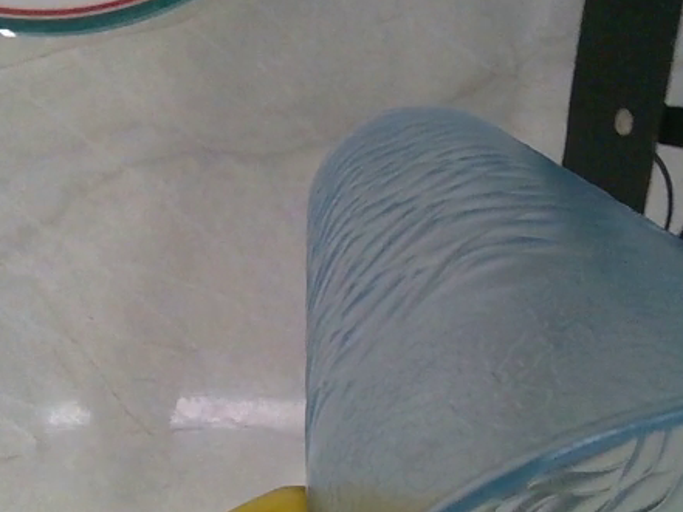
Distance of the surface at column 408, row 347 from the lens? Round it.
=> Approx. 3 inches.
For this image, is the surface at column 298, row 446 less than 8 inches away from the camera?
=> Nope.
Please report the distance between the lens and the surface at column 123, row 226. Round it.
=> Approx. 9 inches.
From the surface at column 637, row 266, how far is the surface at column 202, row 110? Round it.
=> Approx. 7 inches.
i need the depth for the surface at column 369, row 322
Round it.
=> Approx. 4 inches.
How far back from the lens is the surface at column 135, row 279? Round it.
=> Approx. 10 inches.
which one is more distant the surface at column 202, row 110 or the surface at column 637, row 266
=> The surface at column 202, row 110.
